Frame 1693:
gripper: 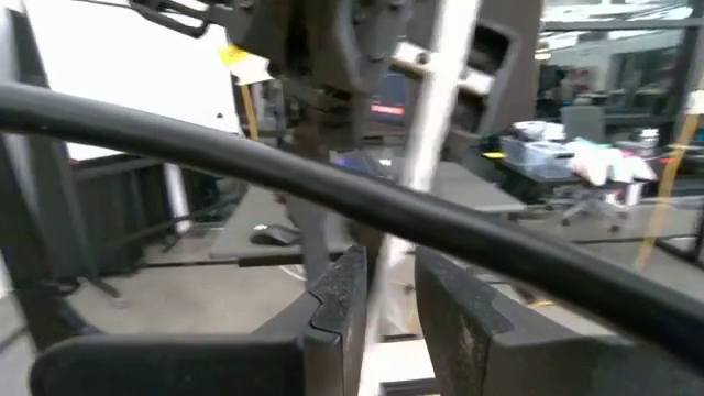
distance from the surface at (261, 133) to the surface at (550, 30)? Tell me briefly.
~2.78 m
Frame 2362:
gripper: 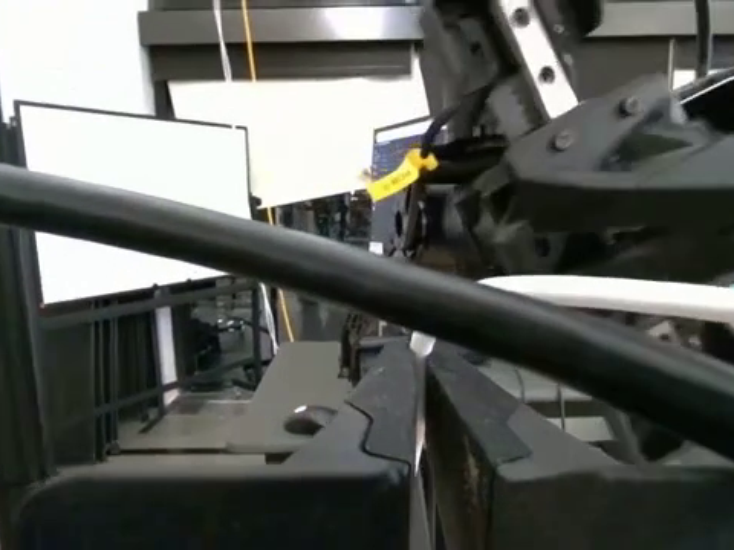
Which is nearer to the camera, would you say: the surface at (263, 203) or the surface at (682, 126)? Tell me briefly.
The surface at (682, 126) is closest.
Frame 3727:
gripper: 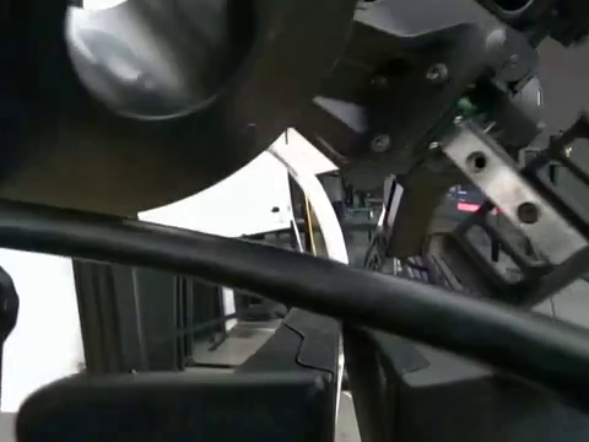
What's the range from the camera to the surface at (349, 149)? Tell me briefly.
It's roughly 0.13 m from the lens.
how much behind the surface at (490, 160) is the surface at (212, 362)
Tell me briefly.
I'd say 2.66 m.
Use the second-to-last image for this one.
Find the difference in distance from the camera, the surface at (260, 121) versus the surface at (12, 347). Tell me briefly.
The surface at (260, 121) sits 2.79 m further back.
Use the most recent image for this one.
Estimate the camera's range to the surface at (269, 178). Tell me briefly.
Estimated at 2.96 m.
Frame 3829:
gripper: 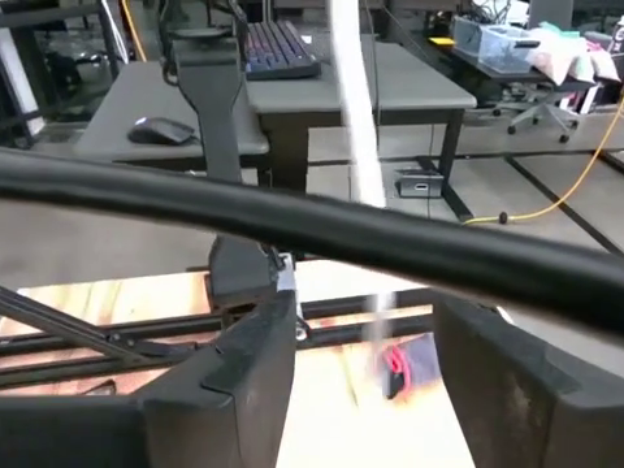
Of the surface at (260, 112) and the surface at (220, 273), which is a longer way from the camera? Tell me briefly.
The surface at (260, 112) is further.
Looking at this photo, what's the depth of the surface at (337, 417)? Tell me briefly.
About 0.51 m from the camera.
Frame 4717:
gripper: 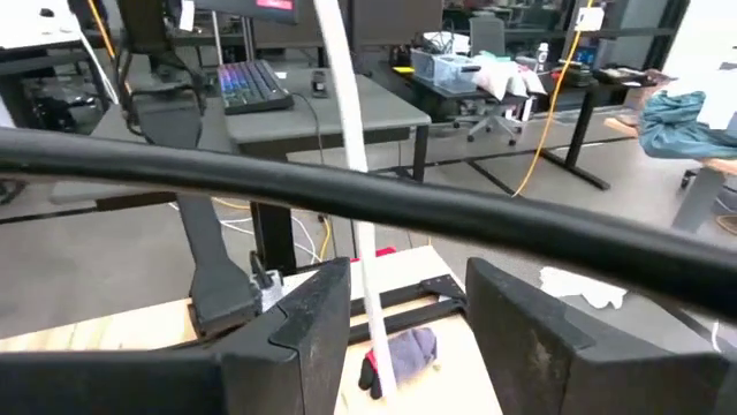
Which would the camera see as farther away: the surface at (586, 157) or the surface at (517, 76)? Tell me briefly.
That's the surface at (586, 157).
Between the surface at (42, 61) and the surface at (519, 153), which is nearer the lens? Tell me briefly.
The surface at (42, 61).
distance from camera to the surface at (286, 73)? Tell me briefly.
Its depth is about 1.16 m.
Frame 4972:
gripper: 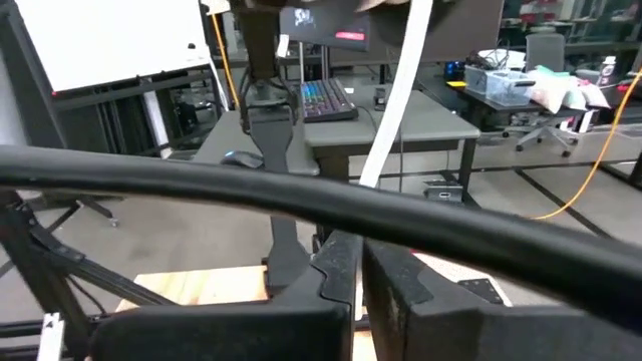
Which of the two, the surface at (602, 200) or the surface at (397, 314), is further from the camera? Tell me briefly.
The surface at (602, 200), I'd say.
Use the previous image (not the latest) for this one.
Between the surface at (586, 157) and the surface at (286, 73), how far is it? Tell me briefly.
Straight line: 2.96 m.
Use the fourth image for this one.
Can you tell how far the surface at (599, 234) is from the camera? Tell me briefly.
About 2.18 m from the camera.
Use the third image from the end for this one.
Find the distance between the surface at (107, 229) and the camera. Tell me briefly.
2.06 m.
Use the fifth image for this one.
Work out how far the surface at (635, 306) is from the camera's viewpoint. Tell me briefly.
The depth is 1.78 m.
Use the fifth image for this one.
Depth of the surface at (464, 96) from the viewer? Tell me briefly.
Estimated at 2.00 m.
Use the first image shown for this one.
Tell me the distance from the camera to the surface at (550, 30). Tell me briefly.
3.19 m or so.
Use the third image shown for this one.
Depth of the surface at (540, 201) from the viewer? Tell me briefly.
I'd say 0.11 m.
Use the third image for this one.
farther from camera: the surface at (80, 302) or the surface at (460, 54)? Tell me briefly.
the surface at (80, 302)
